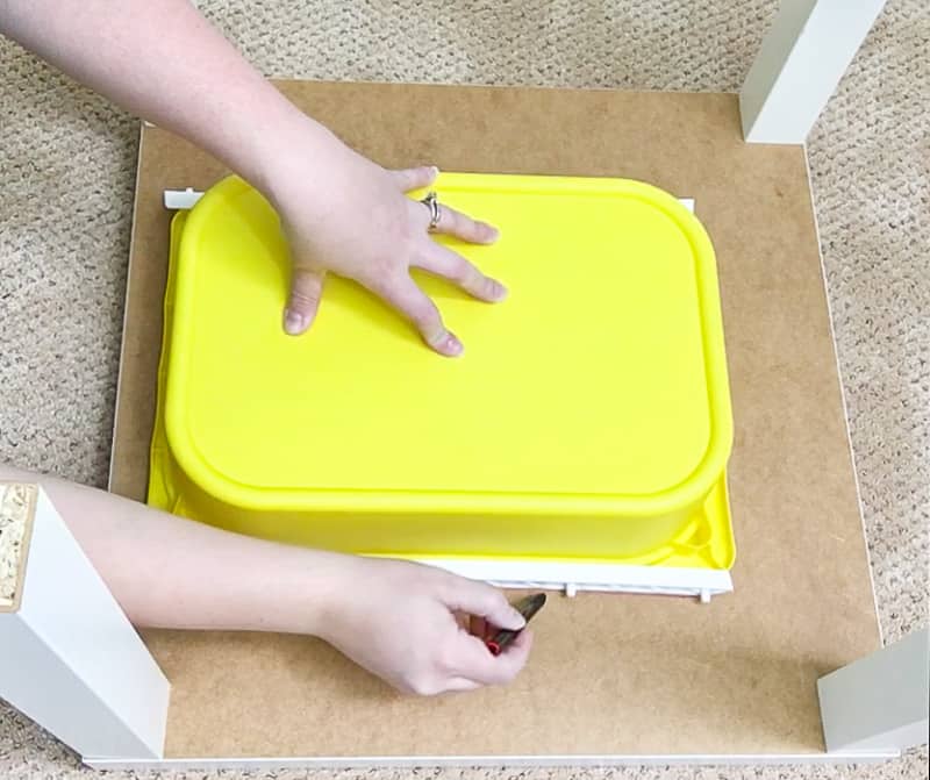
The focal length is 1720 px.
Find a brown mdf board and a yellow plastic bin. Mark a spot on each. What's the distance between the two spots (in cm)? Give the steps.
Brown mdf board: at (588, 634), depth ≈ 124.9 cm
Yellow plastic bin: at (474, 424), depth ≈ 120.4 cm
Gap across the image ≈ 17.4 cm
Depth gap = 124.9 - 120.4 = 4.5 cm
Straight-line distance = √(gap across the image² + depth gap²) = √(17.4² + 4.5²) = 18.0 cm
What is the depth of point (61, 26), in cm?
106.7
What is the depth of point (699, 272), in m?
1.256
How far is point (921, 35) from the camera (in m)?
1.522
